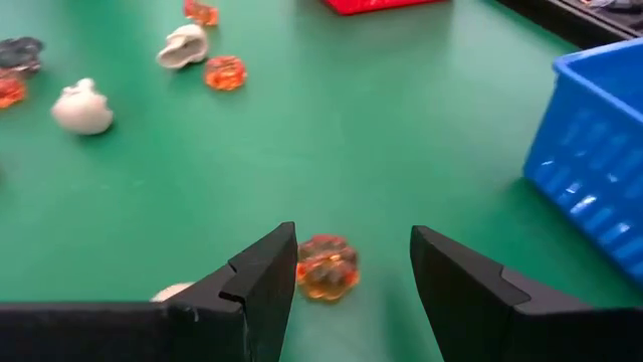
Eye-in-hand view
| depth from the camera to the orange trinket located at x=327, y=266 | 4.5 inches |
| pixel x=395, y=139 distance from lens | 6.9 inches |
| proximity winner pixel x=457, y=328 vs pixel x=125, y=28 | pixel x=457, y=328 |
